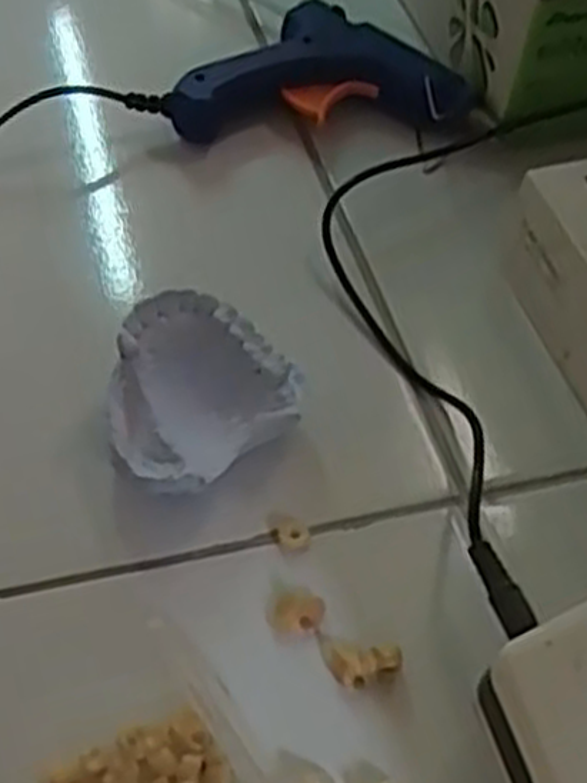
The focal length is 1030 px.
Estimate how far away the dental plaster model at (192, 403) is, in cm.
34.6
